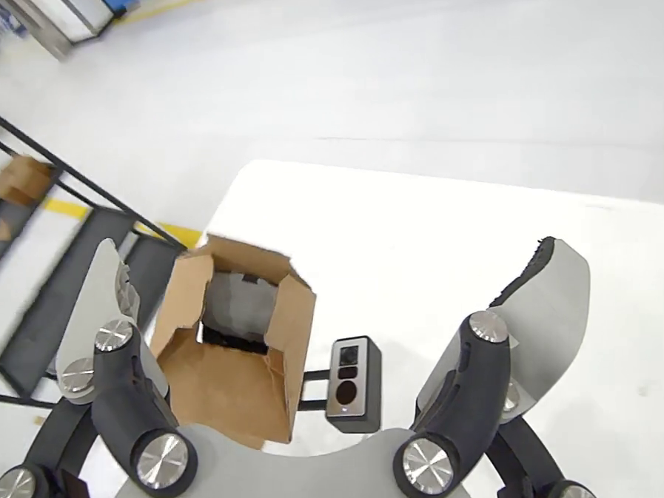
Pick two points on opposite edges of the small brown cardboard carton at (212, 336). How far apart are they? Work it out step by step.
Actual size ~ 8.0 cm
Opposite edges: (156, 324), (305, 357)
Size in pixels = sqrt((305 - 156)**2 + (357 - 324)**2) = 153 px
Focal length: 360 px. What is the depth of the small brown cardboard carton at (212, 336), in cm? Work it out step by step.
Distance = focal length * actual size / size in pixels = 360 * 8.0 / 153 = 18.8 cm
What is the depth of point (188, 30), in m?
3.015
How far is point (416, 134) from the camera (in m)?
1.467
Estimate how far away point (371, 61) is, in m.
1.822
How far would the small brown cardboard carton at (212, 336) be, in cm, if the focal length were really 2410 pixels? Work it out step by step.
Distance = focal length * actual size / size in pixels = 2410 * 8.0 / 153 = 126.0 cm
